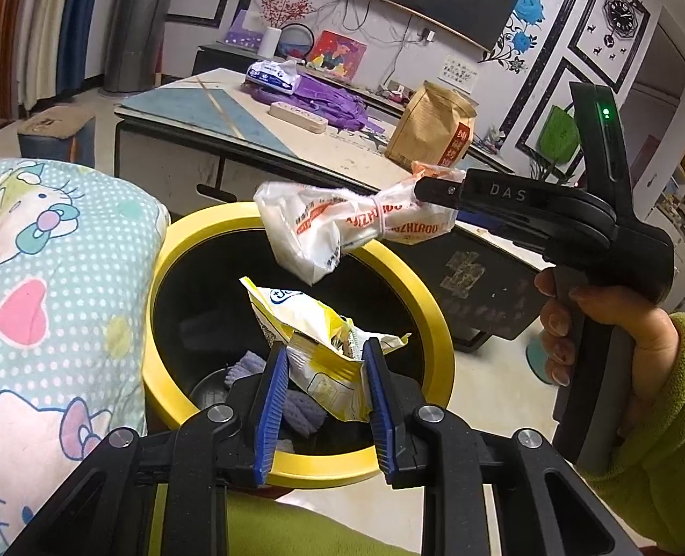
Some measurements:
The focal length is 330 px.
Q: which of the spot at <194, 30> and the spot at <273, 413> does the camera see from farther away
Tell me briefly.
A: The spot at <194, 30>, by depth.
Q: What's the depth of the bag at pixel <349, 228> in this frame? Tell me briefly.
A: Approximately 0.224 m.
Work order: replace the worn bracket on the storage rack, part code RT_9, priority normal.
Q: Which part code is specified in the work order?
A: RT_9
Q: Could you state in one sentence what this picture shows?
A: The picture shows a black gripper holding a crumpled wrapper above an open bin in a furnished room.
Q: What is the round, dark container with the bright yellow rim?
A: It is a waste bin.
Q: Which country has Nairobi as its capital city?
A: Kenya
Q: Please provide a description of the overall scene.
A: In an indoor room, a black gripper with blue-lined jaws holds a crumpled yellow and white wrapper over a round bin. A hand on the right grips a black handheld device, and a patterned cushioned item lies on the left. Behind them is a table with a brown paper bag and a purple item, in front of a decorated wall.
